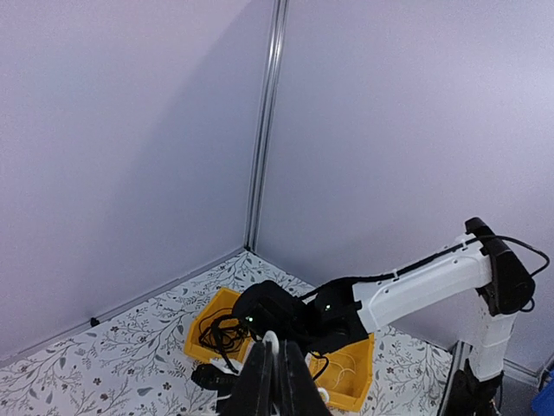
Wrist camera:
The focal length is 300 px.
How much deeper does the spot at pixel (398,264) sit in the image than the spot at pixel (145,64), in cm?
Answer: Depth difference is 21.1 cm.
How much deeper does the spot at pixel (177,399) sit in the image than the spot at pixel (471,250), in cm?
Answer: Depth difference is 13.6 cm.
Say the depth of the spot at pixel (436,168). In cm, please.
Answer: I'd estimate 60.8 cm.
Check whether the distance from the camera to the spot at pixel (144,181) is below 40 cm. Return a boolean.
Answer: False
